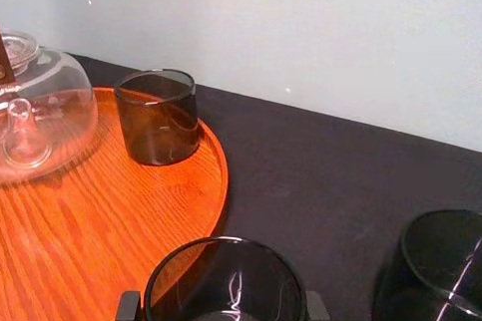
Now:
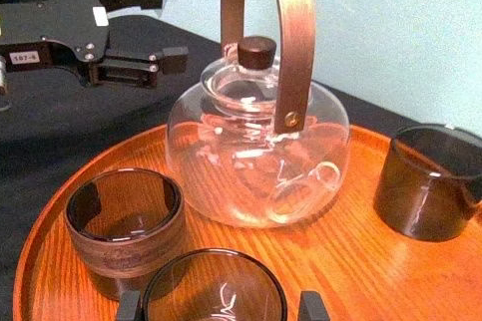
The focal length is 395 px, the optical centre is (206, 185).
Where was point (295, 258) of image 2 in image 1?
[47, 200]
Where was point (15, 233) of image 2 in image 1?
out of view
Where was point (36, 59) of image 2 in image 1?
out of view
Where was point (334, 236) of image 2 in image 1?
[86, 177]
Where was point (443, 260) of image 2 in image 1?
[172, 176]
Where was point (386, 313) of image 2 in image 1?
[113, 223]
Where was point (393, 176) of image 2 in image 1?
[121, 115]
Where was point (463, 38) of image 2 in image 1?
[197, 4]
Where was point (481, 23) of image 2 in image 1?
out of view
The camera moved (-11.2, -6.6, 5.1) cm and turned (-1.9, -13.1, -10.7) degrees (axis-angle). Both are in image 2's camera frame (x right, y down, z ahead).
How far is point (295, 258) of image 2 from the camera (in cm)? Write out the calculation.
In image 1: (47, 200)
Lens distortion: small
Corrected for the turn = (47, 200) rotated by (1.9, 13.1, 10.7) degrees = (145, 167)
Shift in x = 145 - 295 = -150 px
Pixels from centre = 145 - 206 = -61 px
Depth = (focal length * move right - pixels from centre * move ahead) / shift = (395 * (-11.2) - (-61) * 5.1) / (-150) = (-4424 - (-311.1)) / (-150) = -4112.9 / (-150) = 27.4 cm
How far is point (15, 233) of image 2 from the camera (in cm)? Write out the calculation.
In image 1: out of view, so can't triangulate
Estimated depth ≈ 31.0 cm
